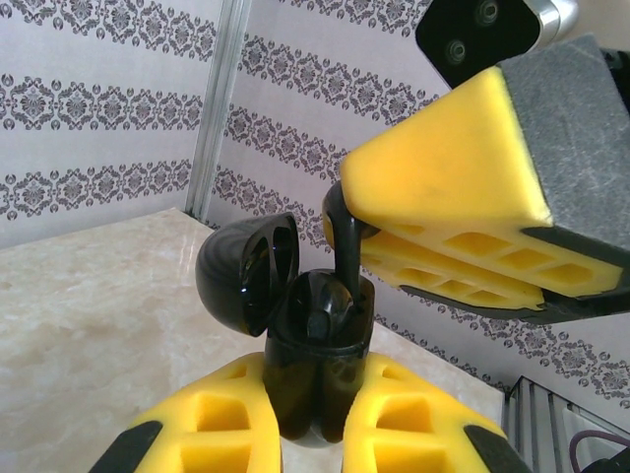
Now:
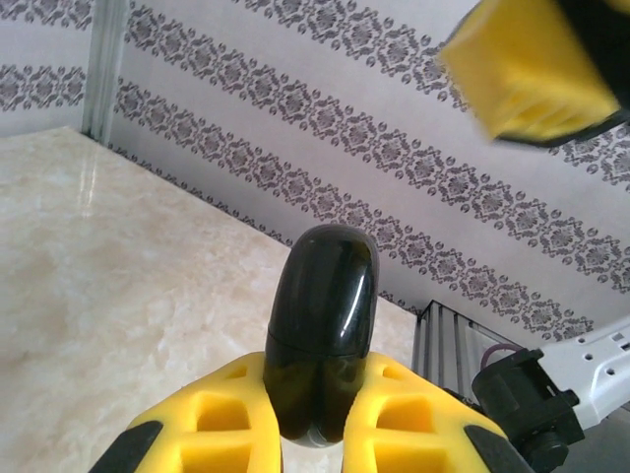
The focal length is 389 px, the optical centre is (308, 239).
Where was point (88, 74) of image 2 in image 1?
[193, 164]
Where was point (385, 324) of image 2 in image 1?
[468, 401]
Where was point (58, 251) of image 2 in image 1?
[164, 318]
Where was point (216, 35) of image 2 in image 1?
[299, 126]
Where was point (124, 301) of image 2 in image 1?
[216, 365]
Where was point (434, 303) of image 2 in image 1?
[524, 379]
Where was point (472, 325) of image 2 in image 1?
[571, 407]
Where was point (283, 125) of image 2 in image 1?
hidden
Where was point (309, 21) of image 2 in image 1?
[382, 109]
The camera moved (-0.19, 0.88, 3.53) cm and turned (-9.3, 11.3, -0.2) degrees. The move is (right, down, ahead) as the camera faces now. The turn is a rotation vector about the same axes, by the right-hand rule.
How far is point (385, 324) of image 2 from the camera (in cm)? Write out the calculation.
In image 1: (468, 401)
Lens distortion: small
Corrected for the turn = (468, 401) rotated by (9.3, -11.3, 0.2) degrees = (378, 324)
Parallax in x = 378 - 385 = -7 px, too small to triangulate
Depth by eye: about 58.4 cm
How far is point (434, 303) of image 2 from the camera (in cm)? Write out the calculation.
In image 1: (524, 379)
Lens distortion: small
Corrected for the turn = (524, 379) rotated by (9.3, -11.3, 0.2) degrees = (426, 303)
Parallax in x = 426 - 434 = -8 px, too small to triangulate
Depth by eye: about 69.6 cm
